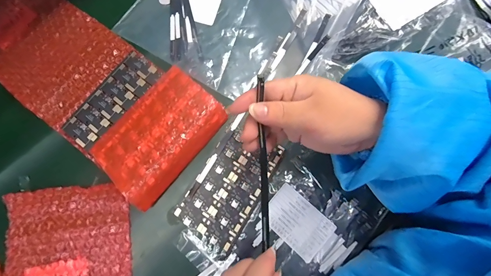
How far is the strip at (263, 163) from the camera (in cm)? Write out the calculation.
Edge pixels: (260, 75), (266, 250)
True span ≈ 15.0 cm
Apparent span = √((266 − 260)² + (250 − 75)²) = 175 px
Focal length ≈ 260 px
Depth = focal length × true span ÷ apparent span = 260 × 15.0 ÷ 175 = 22.3 cm
